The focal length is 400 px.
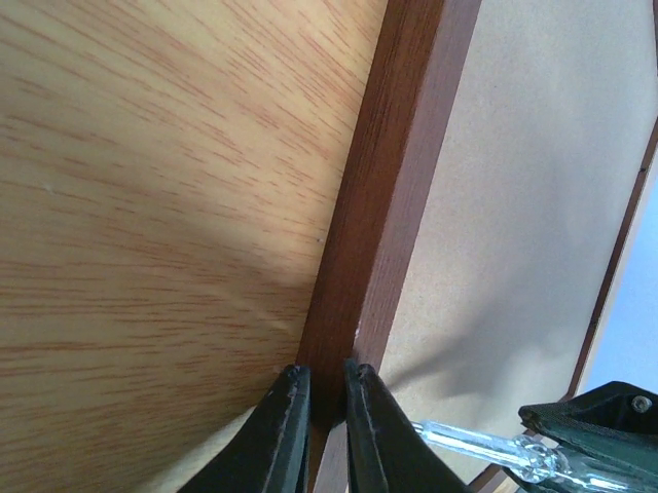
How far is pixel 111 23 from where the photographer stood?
5.5 centimetres

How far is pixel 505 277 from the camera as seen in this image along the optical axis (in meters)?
0.184

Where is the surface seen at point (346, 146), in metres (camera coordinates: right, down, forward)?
(0.005, -0.023, 0.095)

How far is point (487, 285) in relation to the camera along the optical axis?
17.0cm

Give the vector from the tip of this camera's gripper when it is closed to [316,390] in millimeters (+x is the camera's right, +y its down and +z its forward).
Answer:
(-3, 2, 1)

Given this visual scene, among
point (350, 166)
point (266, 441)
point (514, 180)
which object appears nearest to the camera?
point (266, 441)

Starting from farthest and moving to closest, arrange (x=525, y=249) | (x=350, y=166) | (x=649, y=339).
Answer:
(x=649, y=339) > (x=525, y=249) > (x=350, y=166)

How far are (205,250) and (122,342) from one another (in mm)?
21

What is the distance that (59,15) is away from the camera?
1.98 inches

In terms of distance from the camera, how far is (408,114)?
0.089 meters

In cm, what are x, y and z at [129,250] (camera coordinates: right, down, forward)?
(-3.1, 0.1, 6.4)

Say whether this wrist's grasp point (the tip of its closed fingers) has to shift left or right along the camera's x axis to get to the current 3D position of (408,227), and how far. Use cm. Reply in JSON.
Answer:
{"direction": "right", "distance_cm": 2.0}

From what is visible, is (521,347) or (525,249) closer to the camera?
(525,249)

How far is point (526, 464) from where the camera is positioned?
0.405ft

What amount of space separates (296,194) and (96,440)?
0.192ft

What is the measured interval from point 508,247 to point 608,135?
0.160 m

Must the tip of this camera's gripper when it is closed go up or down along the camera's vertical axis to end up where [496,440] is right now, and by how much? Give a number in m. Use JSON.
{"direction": "down", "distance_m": 0.029}

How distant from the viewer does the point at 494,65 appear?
127 millimetres

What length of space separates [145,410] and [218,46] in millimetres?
66

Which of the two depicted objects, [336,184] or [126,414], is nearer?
[126,414]

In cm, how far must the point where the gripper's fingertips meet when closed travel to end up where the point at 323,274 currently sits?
2.6

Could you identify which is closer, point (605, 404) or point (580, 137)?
point (605, 404)

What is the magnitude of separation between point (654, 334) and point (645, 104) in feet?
1.499

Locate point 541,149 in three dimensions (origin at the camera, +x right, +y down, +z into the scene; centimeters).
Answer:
(9.7, -4.2, 17.9)

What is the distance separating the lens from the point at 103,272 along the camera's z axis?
0.062 meters

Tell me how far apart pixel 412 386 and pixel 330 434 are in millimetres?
56

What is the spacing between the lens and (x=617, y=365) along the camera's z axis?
637 mm
